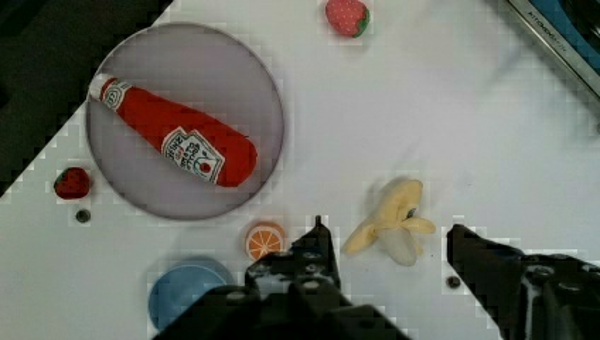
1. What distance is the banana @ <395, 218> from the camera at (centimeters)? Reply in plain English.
I'd say 54.9 cm.
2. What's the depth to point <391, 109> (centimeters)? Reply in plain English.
Point <391, 109> sits about 57.0 cm away.
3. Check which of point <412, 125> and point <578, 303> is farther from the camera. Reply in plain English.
Point <412, 125> lies farther out.
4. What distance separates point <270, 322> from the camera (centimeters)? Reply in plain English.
10.4 cm from the camera.
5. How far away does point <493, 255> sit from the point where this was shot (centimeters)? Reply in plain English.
It's 14.6 cm away.
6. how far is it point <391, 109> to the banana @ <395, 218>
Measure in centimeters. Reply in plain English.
About 14.2 cm, straight-line.
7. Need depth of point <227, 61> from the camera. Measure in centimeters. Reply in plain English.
Depth: 54.0 cm.
